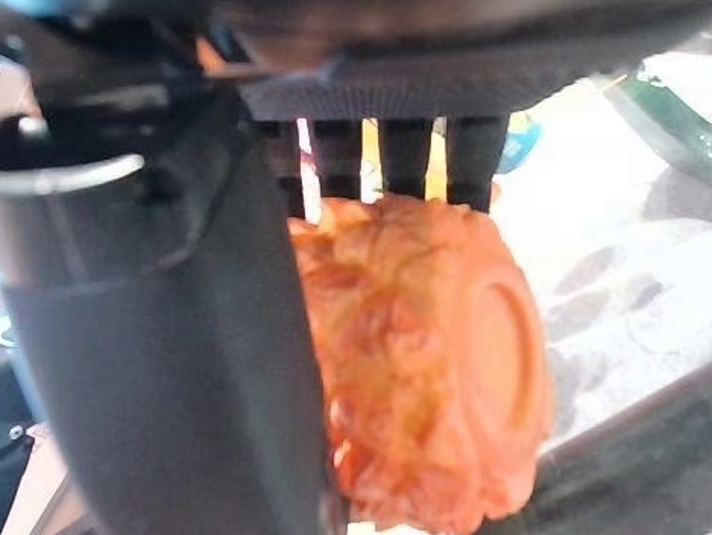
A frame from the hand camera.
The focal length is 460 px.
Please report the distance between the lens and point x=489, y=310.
9.5 centimeters.

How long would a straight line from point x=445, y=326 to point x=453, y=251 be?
1.6 centimeters.

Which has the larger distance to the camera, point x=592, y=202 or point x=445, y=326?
Point x=592, y=202.

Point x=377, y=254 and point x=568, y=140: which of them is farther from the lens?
Point x=568, y=140.

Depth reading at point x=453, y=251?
9.2 centimeters.

